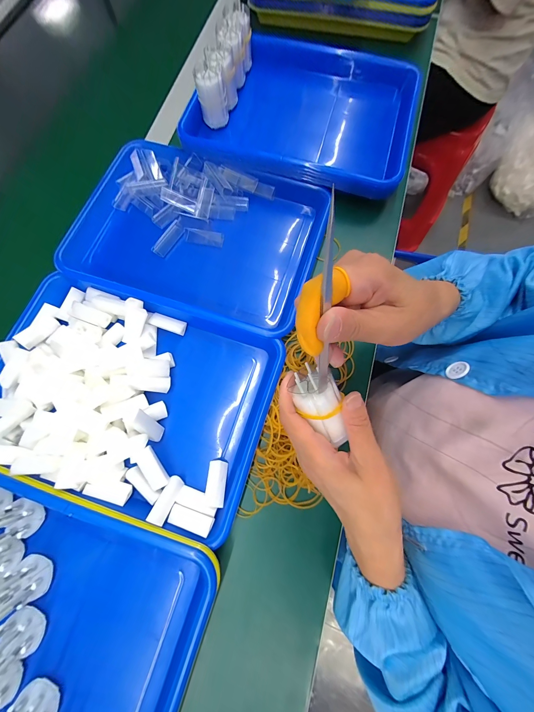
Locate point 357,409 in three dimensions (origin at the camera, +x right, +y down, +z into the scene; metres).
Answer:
(0.070, 0.042, 0.200)

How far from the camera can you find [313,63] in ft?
1.47

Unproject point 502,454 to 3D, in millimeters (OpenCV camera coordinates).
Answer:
(172, 72, 188)

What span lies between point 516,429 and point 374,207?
1.160 ft

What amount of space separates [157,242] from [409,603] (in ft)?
1.57

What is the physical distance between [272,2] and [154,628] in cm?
98.2

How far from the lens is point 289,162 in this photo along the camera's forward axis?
36.7 centimetres

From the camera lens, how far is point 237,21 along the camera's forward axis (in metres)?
0.39

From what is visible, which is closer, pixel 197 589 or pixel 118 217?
pixel 197 589

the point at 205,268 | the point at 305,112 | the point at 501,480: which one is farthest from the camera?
the point at 305,112

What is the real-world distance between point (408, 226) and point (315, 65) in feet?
2.95

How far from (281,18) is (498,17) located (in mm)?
526

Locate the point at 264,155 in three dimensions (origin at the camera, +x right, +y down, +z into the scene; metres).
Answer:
(-0.003, -0.287, 0.369)

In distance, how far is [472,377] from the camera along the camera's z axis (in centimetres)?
22.9

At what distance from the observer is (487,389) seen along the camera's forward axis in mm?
215

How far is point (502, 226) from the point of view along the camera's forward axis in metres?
1.31

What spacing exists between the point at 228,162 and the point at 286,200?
0.10 metres

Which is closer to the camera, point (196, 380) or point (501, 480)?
point (501, 480)

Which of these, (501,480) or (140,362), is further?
(140,362)

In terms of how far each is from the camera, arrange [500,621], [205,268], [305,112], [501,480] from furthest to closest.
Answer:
[305,112] > [205,268] > [501,480] > [500,621]

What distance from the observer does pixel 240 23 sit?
0.39m

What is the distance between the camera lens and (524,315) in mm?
241

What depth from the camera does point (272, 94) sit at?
45.0 cm
